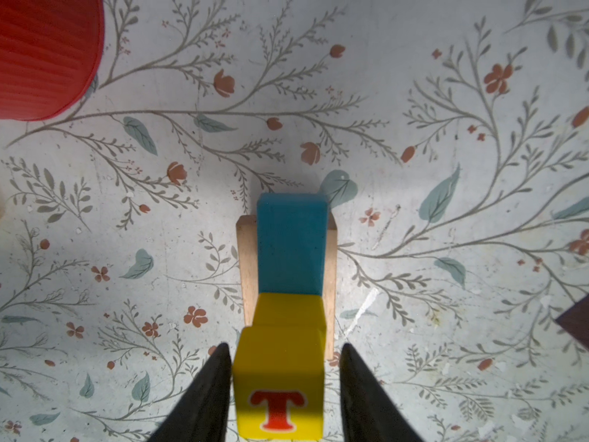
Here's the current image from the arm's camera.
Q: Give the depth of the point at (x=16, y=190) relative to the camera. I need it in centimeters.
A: 14.5
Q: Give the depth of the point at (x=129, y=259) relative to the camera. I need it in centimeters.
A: 15.9
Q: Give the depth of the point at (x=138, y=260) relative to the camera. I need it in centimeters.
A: 15.9
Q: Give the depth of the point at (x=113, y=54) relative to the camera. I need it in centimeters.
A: 12.2
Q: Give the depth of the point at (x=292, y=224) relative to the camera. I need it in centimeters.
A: 10.3
